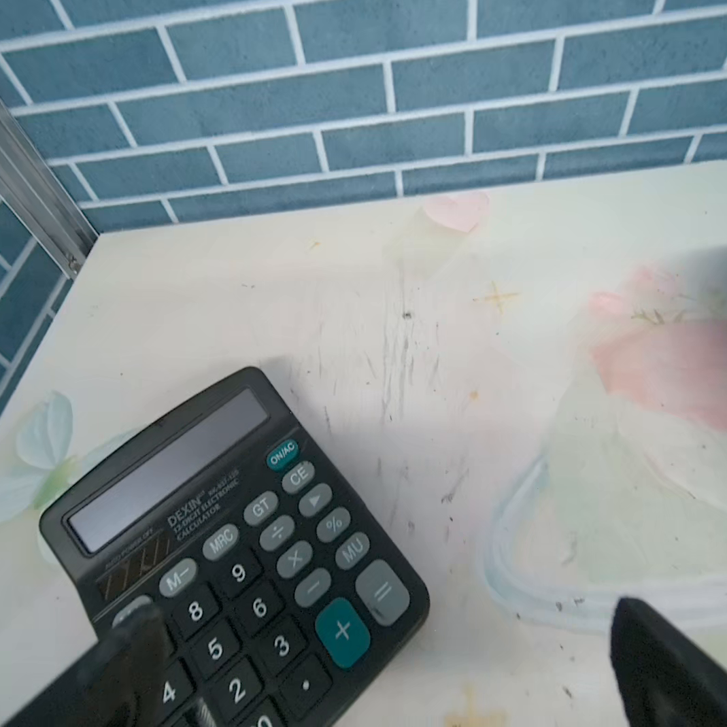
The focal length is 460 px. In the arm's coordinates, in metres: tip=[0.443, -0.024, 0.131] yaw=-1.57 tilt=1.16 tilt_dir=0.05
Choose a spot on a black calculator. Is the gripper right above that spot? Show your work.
Black calculator: pixel (238, 547)
Going straight down, the gripper lands at: (416, 687)
Gap right in the picture ≈ -0.077 m
Gap up in the picture ≈ 0.048 m
Picture right, in the arm's axes = (cos(yaw), sin(yaw)) = (cos(-1.57), sin(-1.57)) = (0.001, -1.000)
Picture up, in the arm's axes = (-sin(yaw), cos(yaw)) = (1.000, 0.001)
Move = gap right * picture right + gap up * picture up = -0.077 * (0.001, -1.000) + 0.048 * (1.000, 0.001) = (0.048, 0.077) m
Target = tip + move = (0.443, -0.024) + (0.048, 0.077) = (0.491, 0.053) m
Distance to move = sqrt(0.048^2 + 0.077^2) = 0.091 m
Lined up (within 0.02 m)? 0.091 >= 0.02, so no
